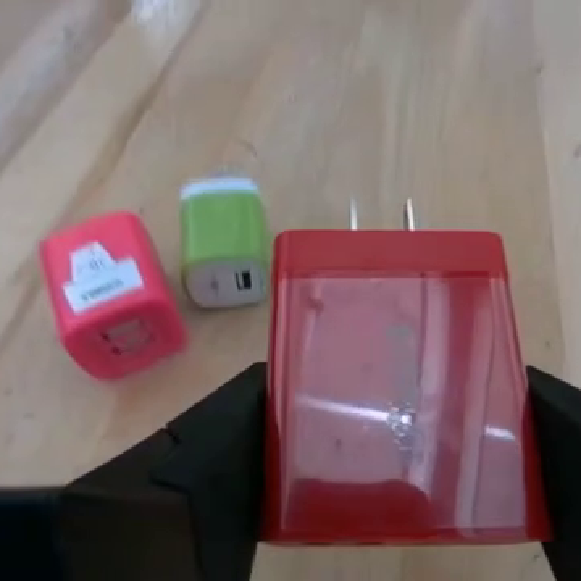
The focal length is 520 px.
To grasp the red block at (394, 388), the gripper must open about 4.1cm.
